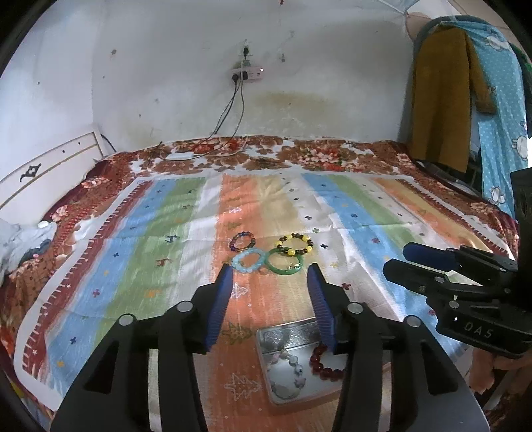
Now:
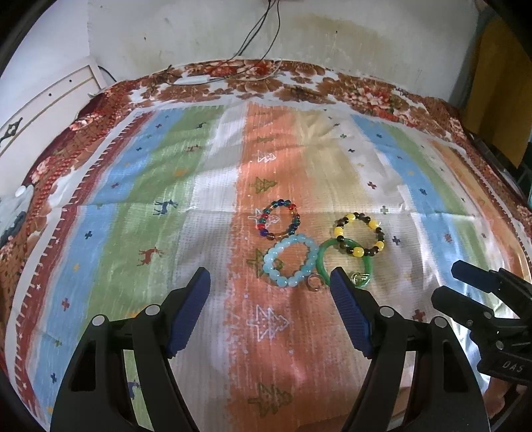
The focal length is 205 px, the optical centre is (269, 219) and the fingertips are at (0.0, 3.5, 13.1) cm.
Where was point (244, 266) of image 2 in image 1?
[220, 264]
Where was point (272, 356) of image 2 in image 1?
[237, 307]
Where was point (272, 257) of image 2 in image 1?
[237, 259]
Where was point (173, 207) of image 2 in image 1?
[176, 239]
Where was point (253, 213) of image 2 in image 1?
[226, 240]
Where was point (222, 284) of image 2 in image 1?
[208, 272]
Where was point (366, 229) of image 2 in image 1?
[300, 242]
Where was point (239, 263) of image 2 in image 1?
[218, 263]
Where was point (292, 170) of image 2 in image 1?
[252, 215]
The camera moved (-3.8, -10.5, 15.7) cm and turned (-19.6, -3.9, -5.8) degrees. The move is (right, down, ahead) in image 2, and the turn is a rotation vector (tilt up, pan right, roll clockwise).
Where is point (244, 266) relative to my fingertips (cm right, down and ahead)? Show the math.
In image 1: (220, 264)
Lens distortion: small
With the camera's turn undone = (220, 264) rotated by (19.6, 3.9, 5.8) degrees = (234, 189)
Shift in y = 189 − 266 = -77 px
Pixels from centre = 189 − 219 = -30 px
Depth = (focal length × move down − pixels from centre × move ahead) / shift = (205 × (-10.5) − (-30) × 15.7) / (-77) = (-2152.5 − (-471)) / (-77) = -1681.5 / (-77) = 21.8 cm
Right of the camera ≈ -2.8 cm
Down from the camera ≈ 5.1 cm
From the fingertips = (right, down, depth) − fingertips = (-2.8, 5.1, 21.8) − (0.0, 3.5, 13.1) = (-2.8, 1.6, 8.7) cm
Between the fingers? no
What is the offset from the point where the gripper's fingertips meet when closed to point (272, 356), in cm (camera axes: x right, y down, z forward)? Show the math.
In image 1: (237, 307)
Lens distortion: too large to triangulate
Depth ≈ 16.2 cm
Right of the camera ≈ 0.2 cm
Down from the camera ≈ 13.0 cm
From the fingertips = (right, down, depth) − fingertips = (0.2, 13.0, 16.2) − (0.0, 3.5, 13.1) = (0.2, 9.5, 3.1) cm
Between the fingers? no
